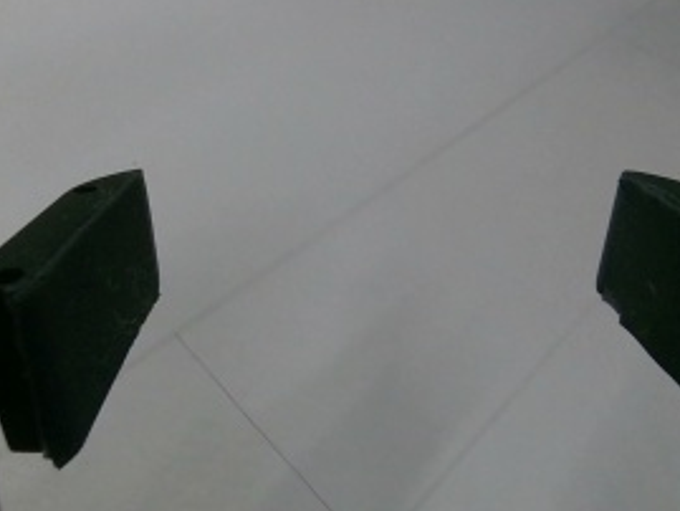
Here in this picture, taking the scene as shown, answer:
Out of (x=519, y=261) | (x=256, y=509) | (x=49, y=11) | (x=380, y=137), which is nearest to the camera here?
(x=256, y=509)

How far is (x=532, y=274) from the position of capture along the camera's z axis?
211 millimetres

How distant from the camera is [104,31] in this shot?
298mm

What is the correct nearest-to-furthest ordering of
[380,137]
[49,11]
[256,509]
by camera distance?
[256,509] → [380,137] → [49,11]

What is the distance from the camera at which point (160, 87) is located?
0.269 meters

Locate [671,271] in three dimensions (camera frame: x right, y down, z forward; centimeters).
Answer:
(5.1, 0.3, 8.3)

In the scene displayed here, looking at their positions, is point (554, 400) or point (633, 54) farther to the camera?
point (633, 54)

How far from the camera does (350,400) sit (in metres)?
0.175

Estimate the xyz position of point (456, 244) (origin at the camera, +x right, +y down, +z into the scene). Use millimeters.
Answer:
(46, -5, 218)

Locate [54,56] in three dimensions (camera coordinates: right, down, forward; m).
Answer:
(-0.148, -0.103, 0.282)

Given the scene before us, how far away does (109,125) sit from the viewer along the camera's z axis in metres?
0.251

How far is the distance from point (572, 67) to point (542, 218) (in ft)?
0.403

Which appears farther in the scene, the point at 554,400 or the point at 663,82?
the point at 663,82

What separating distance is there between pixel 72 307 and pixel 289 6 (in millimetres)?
294

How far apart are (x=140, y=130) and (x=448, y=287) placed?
0.155m

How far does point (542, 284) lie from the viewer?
0.209 meters

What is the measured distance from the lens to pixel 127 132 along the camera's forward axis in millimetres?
248

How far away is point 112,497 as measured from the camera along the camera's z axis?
15.2cm

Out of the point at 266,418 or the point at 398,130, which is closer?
the point at 266,418

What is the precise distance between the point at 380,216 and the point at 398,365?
67mm

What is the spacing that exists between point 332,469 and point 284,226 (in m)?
0.095

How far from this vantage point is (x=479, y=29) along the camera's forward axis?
1.050 feet

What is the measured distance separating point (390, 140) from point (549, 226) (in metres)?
0.081
